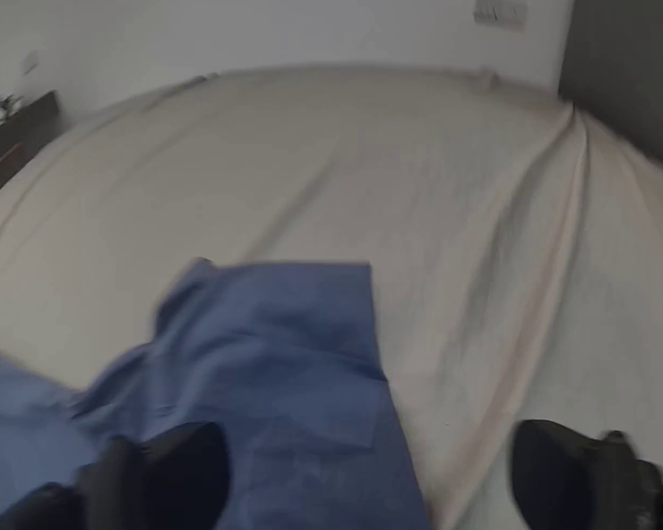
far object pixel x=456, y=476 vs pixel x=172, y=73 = pixel x=172, y=73
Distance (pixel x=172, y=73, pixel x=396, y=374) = 132.0 cm
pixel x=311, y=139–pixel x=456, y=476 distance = 35.1 cm
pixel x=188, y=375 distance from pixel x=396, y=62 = 82.8 cm
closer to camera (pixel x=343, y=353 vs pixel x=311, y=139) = pixel x=343, y=353
